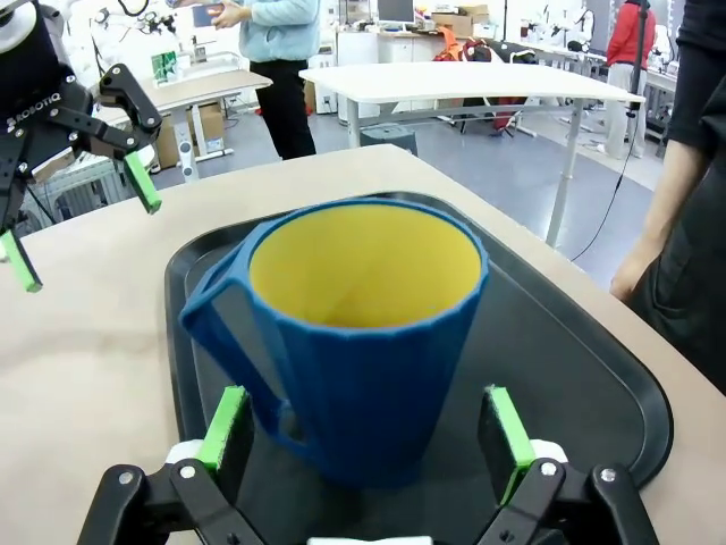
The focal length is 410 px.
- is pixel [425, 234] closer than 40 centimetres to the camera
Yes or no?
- yes
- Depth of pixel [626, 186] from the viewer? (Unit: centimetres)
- 256.3 centimetres
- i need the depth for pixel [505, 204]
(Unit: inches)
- 91.1 inches
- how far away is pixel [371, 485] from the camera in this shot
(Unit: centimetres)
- 17.9 centimetres
